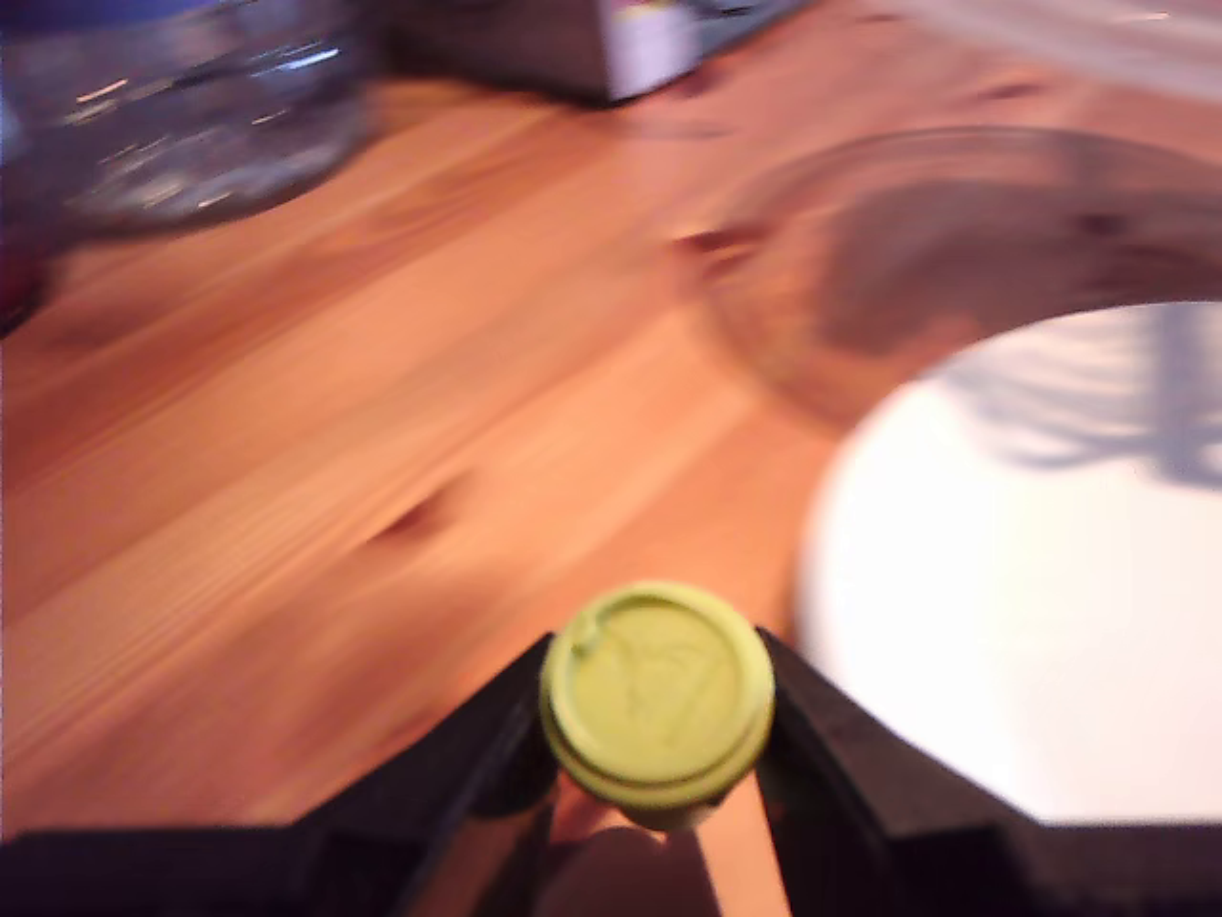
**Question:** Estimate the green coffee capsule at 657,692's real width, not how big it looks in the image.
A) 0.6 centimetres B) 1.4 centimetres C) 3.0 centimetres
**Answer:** C

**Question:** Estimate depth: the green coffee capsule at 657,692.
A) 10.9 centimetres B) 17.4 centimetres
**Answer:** A

